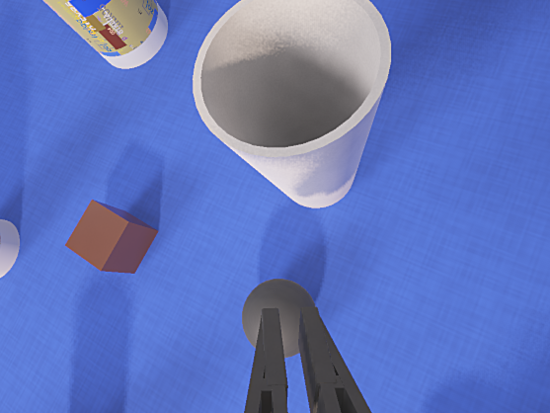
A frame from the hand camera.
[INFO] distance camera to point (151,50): 10.2in
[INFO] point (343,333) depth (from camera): 7.3in
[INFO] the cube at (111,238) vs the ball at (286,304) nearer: the ball
